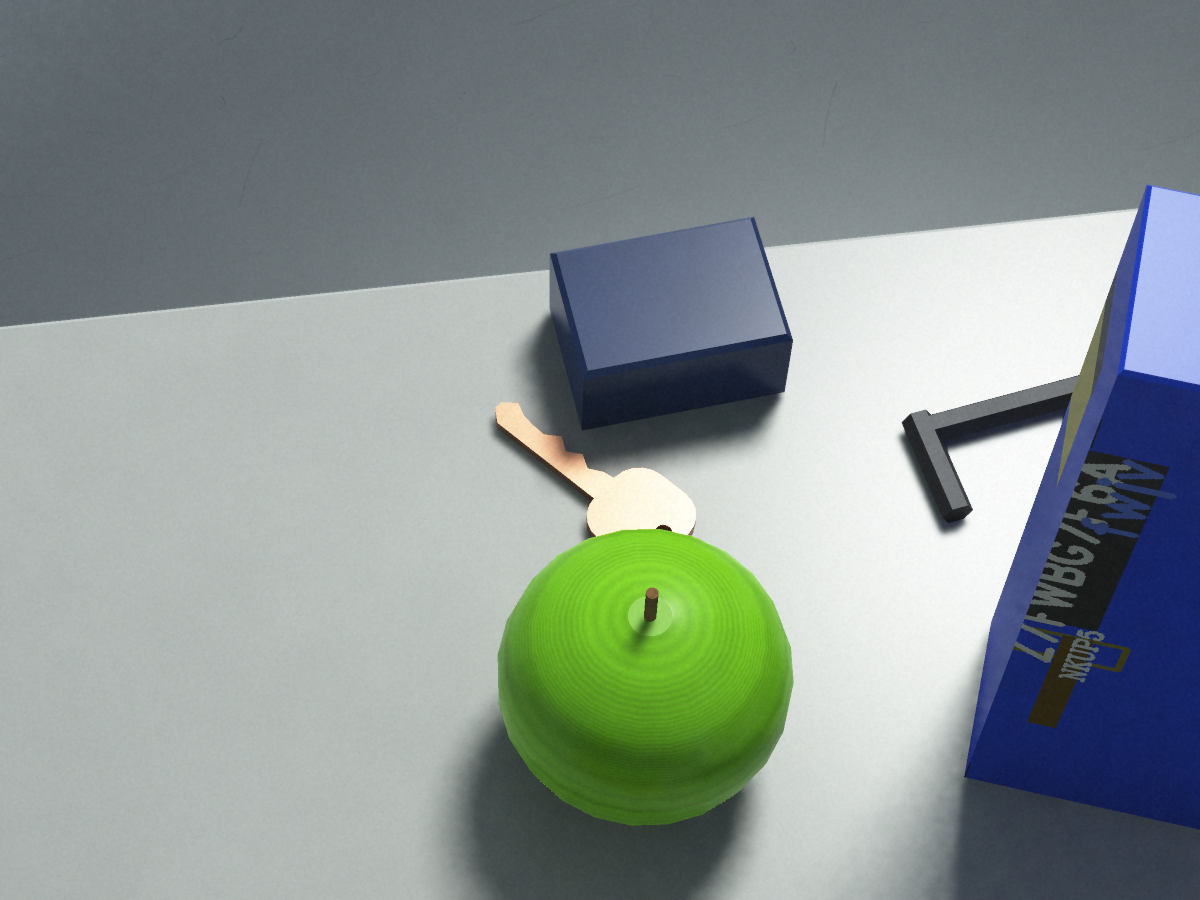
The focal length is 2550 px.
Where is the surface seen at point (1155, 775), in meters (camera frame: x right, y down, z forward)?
(0.114, 0.067, 0.524)

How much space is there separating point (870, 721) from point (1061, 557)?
0.108m

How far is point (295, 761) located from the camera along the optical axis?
546 millimetres

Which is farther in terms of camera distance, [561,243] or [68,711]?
[561,243]

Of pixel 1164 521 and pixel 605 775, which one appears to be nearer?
pixel 1164 521

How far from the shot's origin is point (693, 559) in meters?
0.513

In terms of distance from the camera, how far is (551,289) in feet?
1.945

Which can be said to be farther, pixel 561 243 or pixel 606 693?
pixel 561 243

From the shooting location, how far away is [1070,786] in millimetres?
538

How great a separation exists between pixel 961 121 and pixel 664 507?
96.0 centimetres

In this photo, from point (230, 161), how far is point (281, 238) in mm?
62

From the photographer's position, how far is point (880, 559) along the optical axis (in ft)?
1.881

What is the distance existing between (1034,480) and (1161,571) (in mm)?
133

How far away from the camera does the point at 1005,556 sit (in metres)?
0.574

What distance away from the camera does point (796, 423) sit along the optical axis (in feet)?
1.937

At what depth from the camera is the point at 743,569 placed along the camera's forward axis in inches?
20.53

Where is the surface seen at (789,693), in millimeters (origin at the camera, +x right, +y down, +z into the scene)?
(39, 50, 520)

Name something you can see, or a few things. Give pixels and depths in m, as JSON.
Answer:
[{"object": "key", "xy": [605, 492], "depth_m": 0.576}]
